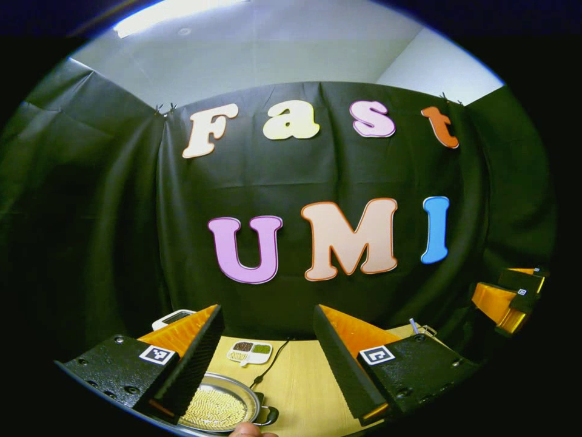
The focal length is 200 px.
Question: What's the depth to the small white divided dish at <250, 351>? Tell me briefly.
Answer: That's 0.553 m.

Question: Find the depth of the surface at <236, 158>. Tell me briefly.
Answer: It's about 0.767 m away.

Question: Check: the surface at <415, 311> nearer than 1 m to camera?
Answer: Yes

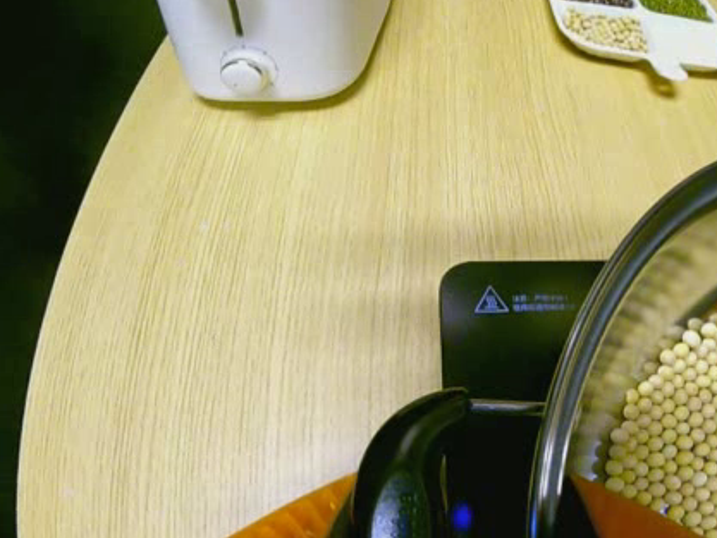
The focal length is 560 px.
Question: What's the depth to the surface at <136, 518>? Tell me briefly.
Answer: That's 0.231 m.

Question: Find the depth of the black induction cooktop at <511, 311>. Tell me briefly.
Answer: It's about 0.204 m away.

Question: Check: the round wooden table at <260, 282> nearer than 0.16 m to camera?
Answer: No

